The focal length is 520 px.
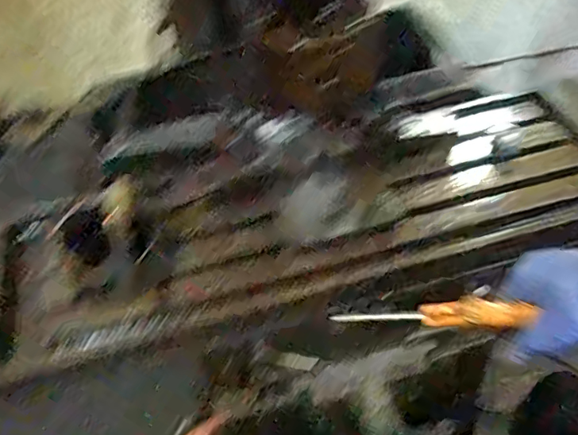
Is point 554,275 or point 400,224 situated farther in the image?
point 400,224

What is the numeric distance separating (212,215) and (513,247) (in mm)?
341

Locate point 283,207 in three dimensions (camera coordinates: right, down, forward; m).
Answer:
(-0.005, -0.011, 0.603)

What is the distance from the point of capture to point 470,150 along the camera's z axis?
0.665m

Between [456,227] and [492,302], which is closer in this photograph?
[492,302]

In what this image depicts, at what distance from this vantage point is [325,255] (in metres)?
0.591

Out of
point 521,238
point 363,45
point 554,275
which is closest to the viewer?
point 554,275

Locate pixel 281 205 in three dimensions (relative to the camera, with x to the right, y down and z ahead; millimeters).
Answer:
(-8, -13, 603)

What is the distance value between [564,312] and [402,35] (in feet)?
1.410

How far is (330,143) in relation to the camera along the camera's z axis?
2.007ft

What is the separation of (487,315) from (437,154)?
0.291 meters

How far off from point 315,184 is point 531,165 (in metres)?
0.268

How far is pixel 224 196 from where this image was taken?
60.3 cm

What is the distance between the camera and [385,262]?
582 mm

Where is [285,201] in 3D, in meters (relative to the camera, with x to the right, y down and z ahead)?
(-0.004, -0.017, 0.603)

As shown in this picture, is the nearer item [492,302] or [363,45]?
[492,302]

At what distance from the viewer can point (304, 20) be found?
693mm

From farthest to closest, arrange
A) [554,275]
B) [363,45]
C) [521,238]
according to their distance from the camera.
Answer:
[363,45]
[521,238]
[554,275]

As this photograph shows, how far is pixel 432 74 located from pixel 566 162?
207 mm

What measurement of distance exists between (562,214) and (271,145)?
1.112 ft

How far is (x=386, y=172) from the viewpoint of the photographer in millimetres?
625

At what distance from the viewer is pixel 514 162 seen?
645 mm

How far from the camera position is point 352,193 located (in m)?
0.607
